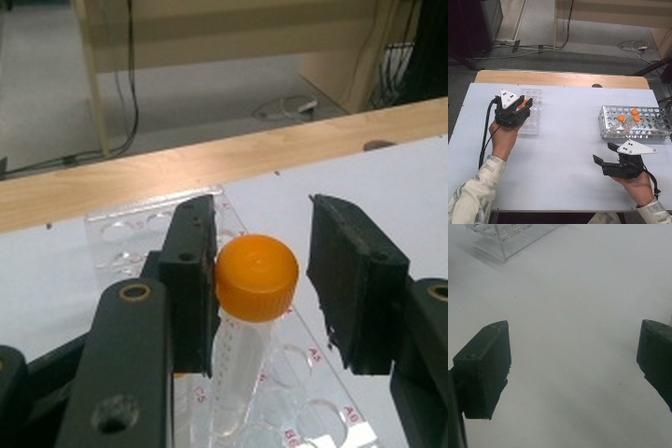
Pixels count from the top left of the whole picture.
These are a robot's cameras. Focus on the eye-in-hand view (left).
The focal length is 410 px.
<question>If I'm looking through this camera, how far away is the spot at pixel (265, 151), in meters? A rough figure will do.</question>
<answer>About 0.43 m from the camera.</answer>
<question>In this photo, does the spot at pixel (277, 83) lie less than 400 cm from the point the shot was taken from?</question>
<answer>yep</answer>
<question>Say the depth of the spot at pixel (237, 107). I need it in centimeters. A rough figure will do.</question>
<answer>That's 197 cm.</answer>
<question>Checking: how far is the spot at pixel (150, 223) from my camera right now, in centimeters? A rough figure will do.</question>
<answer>It's roughly 21 cm from the lens.</answer>
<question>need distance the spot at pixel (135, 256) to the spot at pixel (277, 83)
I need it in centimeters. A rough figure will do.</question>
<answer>~218 cm</answer>
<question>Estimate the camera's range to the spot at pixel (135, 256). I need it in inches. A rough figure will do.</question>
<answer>Roughly 8 in.</answer>
